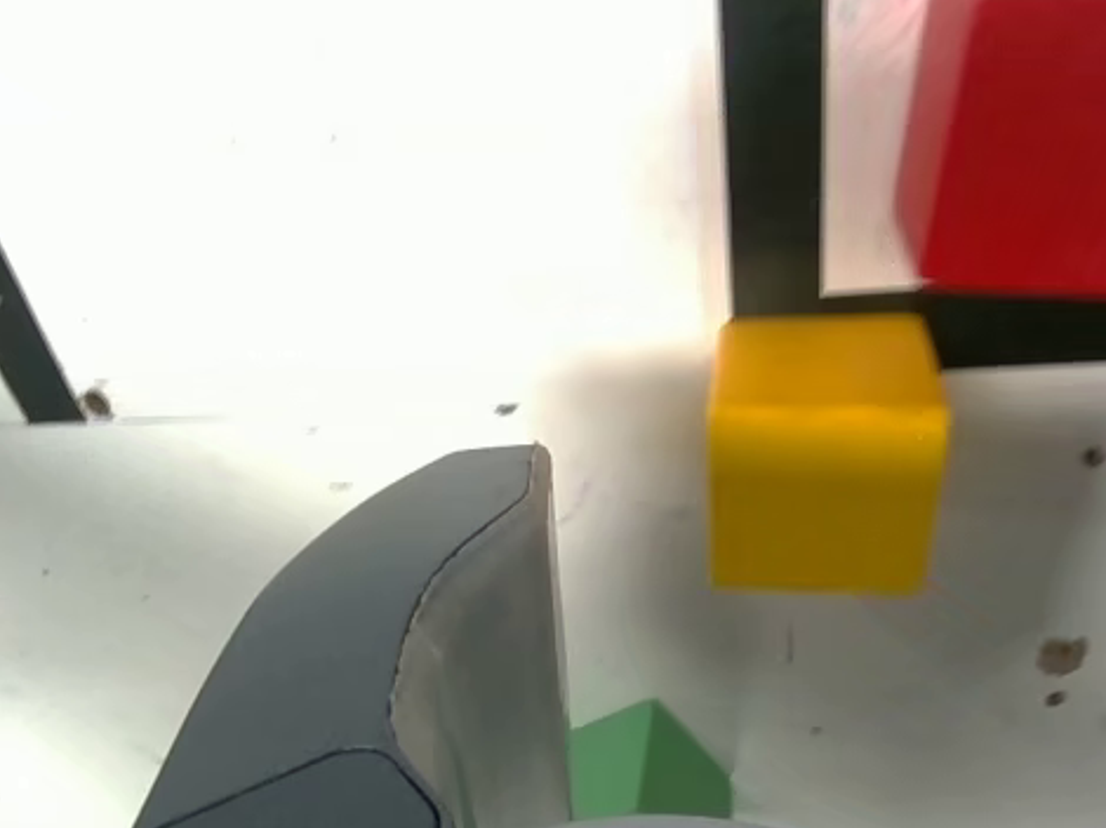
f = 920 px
**Grasp planning: width of the yellow cube at x=829, y=443 (centimetres)? No need to be exact.**
4 cm.

**What is the longest measurement of the yellow cube at x=829, y=443 (centimetres)? No need to be exact.**
6 cm.

**Which is farther away in this picture, the green cube at x=645, y=763 or the red cube at x=1074, y=139?**
The green cube.

